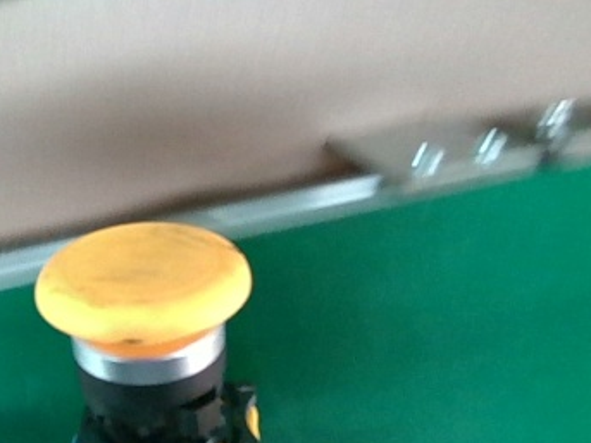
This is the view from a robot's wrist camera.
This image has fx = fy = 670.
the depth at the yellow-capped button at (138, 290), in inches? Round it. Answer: about 5 in
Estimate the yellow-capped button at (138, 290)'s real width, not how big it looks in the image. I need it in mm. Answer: about 39 mm
